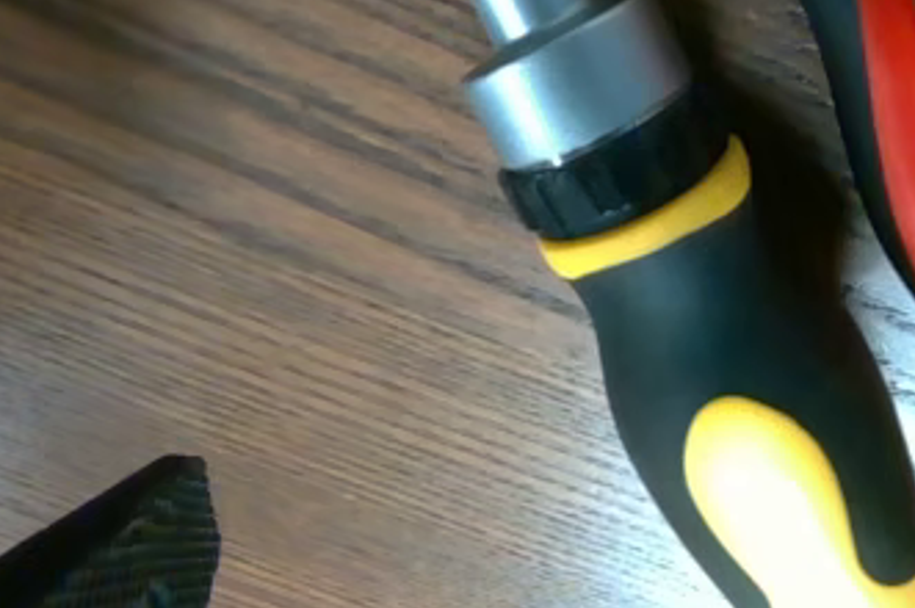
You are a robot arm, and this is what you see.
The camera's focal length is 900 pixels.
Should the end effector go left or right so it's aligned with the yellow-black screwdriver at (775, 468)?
Right.
